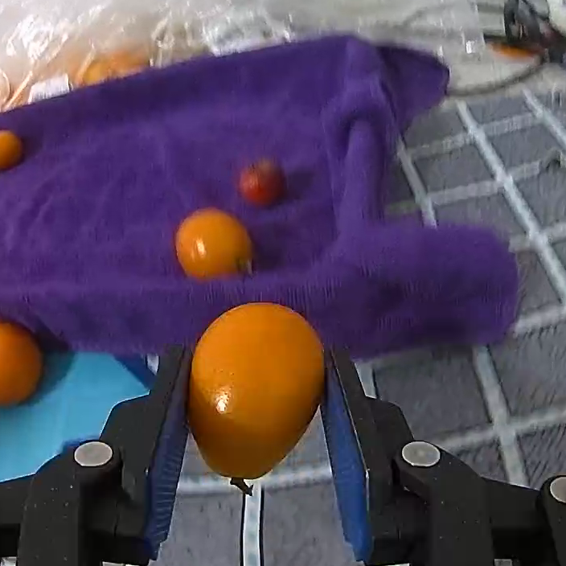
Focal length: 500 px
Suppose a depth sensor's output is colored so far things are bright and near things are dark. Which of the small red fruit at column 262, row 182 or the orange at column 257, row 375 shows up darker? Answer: the orange
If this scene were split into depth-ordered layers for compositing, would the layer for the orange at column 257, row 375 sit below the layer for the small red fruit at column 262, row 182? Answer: no
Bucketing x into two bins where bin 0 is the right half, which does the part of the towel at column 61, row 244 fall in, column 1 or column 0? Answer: column 1
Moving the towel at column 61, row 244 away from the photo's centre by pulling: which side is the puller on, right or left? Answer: left
